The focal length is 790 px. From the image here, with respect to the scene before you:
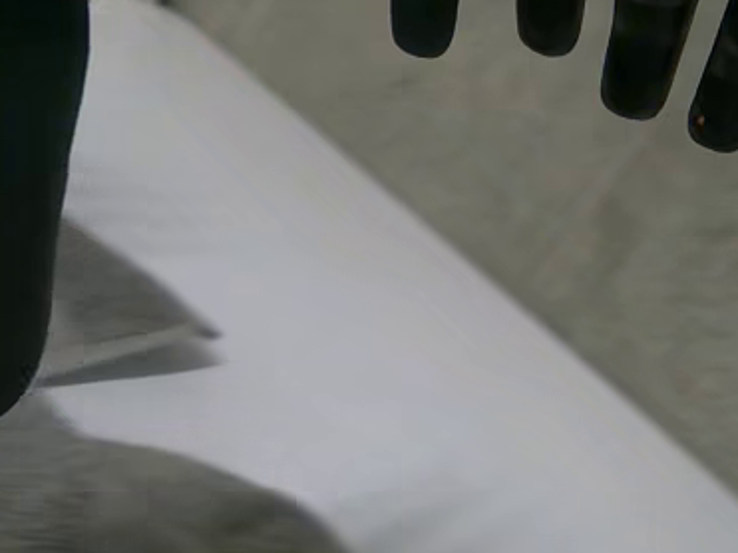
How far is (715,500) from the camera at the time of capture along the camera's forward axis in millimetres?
549

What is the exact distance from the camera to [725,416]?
57.6 centimetres

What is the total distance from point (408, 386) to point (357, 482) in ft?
0.350

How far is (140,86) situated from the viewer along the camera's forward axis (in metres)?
0.691

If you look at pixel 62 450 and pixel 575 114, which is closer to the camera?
pixel 62 450

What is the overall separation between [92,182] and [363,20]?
1.163ft

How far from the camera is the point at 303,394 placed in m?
0.421

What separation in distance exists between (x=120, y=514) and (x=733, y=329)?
1.525ft

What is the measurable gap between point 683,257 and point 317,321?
0.291 meters

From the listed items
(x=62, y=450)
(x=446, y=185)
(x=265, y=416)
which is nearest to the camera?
(x=62, y=450)

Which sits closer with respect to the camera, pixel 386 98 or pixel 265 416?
pixel 265 416

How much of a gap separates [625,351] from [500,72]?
25.8 centimetres

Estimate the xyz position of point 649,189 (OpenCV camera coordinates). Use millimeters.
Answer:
(216, -67, 603)

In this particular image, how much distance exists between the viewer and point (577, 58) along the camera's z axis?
63.1cm

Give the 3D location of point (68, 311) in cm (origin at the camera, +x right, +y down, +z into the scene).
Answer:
(-14.8, 1.8, 39.1)

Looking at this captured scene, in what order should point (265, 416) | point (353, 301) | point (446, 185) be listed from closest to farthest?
point (265, 416), point (353, 301), point (446, 185)

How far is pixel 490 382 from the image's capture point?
0.533 meters

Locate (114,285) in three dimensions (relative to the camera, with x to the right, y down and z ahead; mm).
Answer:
(-137, 5, 426)

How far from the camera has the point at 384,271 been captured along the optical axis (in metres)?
0.606

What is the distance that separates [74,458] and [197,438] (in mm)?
76

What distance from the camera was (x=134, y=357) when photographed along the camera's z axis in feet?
1.266

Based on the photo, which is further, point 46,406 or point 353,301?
point 353,301

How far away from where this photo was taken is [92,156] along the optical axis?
546 millimetres
